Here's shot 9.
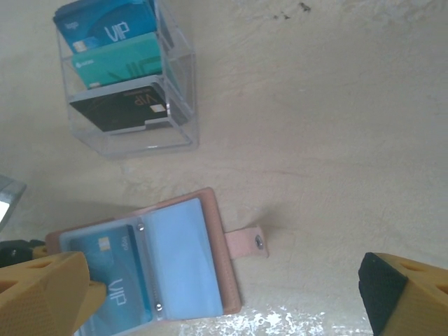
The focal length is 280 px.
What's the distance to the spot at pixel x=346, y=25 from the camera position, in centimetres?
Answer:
21.8
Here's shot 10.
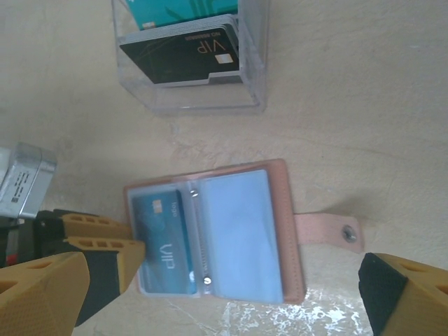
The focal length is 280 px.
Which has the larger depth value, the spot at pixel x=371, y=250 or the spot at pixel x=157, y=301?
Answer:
spot at pixel x=157, y=301
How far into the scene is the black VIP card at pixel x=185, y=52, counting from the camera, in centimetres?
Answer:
19.2
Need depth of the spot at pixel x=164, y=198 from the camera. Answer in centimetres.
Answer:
24.0
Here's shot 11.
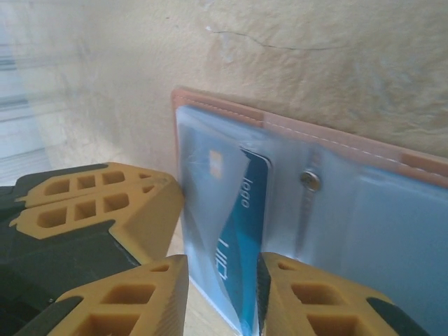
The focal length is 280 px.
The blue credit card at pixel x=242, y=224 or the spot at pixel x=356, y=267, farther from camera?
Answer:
blue credit card at pixel x=242, y=224
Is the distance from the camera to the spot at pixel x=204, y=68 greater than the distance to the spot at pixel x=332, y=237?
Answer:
yes
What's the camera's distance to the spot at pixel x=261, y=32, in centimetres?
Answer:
8.7
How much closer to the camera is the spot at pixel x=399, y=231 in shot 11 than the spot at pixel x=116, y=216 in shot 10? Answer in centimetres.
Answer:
20.9
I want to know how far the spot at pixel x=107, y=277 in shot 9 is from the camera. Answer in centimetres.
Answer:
23.5
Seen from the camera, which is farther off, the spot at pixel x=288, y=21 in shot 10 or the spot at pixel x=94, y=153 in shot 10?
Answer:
spot at pixel x=94, y=153 in shot 10
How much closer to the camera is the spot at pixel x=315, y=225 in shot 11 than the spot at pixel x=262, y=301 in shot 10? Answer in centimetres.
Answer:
11.9
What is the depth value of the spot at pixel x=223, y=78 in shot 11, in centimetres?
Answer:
10.7
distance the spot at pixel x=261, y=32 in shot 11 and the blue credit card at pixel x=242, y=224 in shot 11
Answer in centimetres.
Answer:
6.9
